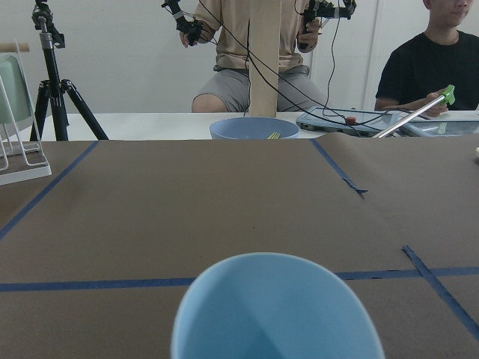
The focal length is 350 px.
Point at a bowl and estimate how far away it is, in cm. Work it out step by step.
Location: (238, 127)
Edges: (209, 127), (299, 127)
Size in the image = 299 − 209 = 90 px
Physical size ≈ 19.7 cm
Distance from the camera = focal length × physical size ÷ size in the image = 350 × 19.7 ÷ 90 = 76.6 cm
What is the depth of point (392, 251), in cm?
33.4
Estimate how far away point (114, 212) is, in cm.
39.8
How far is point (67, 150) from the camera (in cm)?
58.9
